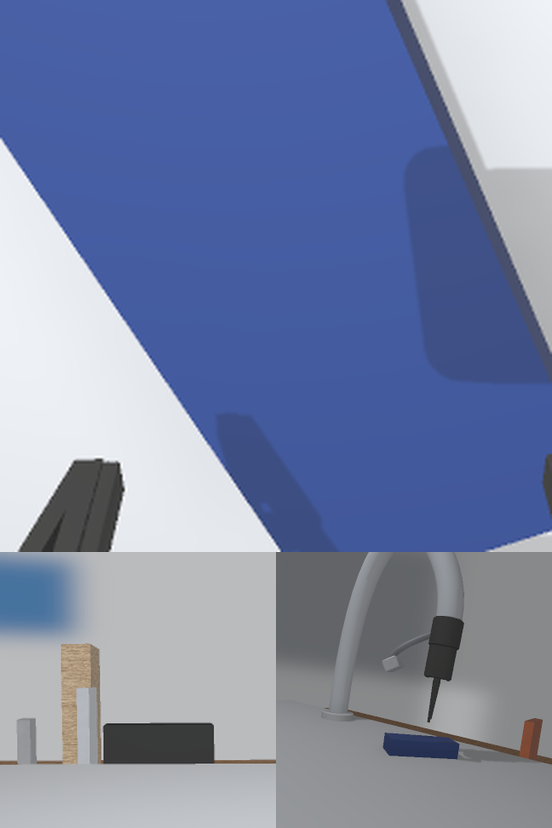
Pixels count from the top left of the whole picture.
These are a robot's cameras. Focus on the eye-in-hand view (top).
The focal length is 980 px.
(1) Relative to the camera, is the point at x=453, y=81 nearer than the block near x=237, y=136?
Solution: no
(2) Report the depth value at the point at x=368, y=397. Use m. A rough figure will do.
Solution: 0.16 m
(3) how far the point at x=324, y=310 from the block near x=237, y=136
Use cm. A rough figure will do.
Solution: 3 cm
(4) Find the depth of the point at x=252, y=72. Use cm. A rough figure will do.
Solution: 13 cm
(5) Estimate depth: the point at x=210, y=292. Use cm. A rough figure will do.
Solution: 15 cm
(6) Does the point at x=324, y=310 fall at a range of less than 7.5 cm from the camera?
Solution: no
